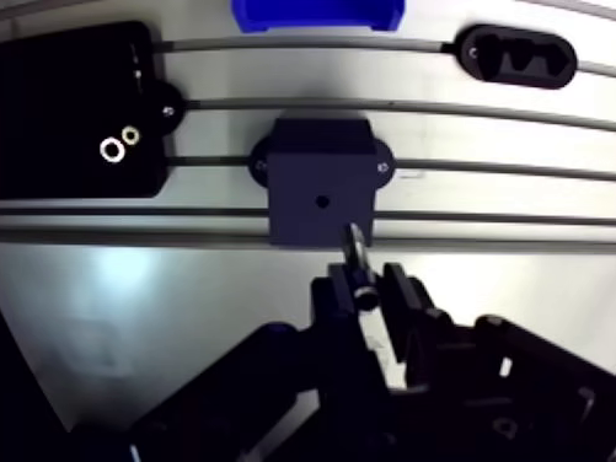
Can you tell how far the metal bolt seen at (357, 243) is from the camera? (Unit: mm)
195 millimetres from the camera.

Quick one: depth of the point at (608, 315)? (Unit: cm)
The camera is 46.0 centimetres from the point at (608, 315).

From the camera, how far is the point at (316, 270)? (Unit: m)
0.437 metres.

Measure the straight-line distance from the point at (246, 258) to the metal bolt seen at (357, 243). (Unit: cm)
Close to 24.7 centimetres.

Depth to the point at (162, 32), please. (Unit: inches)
The depth is 13.0 inches.

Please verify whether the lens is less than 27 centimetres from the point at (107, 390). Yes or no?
No

